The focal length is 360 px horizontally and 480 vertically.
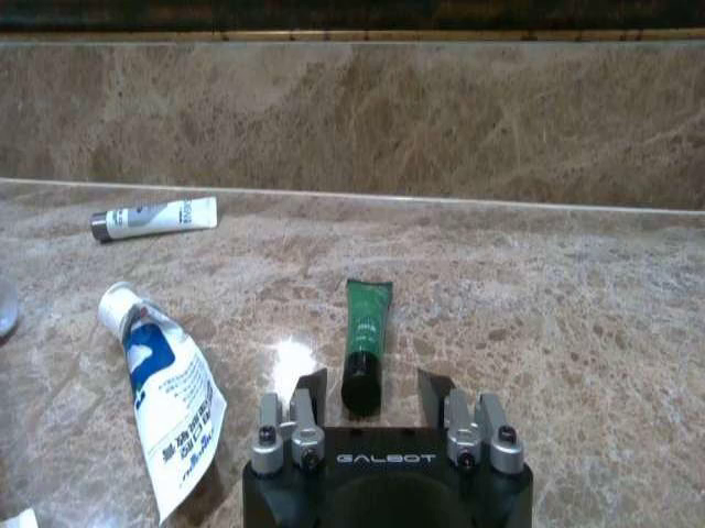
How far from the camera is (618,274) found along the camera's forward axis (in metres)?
0.307

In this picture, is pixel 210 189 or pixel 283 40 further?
pixel 210 189

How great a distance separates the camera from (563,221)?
365 millimetres

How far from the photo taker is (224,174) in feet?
1.377

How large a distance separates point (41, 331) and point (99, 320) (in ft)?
0.134

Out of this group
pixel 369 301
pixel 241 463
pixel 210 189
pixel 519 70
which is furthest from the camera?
pixel 210 189

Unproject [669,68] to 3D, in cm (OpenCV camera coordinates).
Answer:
(28.4, -13.9, 32.4)

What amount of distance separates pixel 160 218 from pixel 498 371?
330 millimetres

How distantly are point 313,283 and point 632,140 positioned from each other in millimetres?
329

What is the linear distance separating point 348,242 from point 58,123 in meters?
0.371

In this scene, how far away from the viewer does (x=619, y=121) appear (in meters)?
0.346

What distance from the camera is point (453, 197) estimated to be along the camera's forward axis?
1.300 feet

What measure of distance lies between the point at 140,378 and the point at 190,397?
39mm

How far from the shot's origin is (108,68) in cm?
38.9

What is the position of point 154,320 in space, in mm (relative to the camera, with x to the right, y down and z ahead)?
(-139, 25, 245)

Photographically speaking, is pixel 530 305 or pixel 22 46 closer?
pixel 530 305

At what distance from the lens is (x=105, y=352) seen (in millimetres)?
256

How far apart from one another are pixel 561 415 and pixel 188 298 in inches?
10.97

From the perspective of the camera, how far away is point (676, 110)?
0.335 metres

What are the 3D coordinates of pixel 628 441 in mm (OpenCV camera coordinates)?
(155, 73, 204)

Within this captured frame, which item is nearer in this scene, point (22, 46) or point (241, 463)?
point (241, 463)

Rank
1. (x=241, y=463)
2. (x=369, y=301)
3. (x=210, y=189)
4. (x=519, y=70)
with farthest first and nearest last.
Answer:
1. (x=210, y=189)
2. (x=519, y=70)
3. (x=369, y=301)
4. (x=241, y=463)

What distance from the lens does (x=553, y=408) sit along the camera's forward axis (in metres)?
0.220
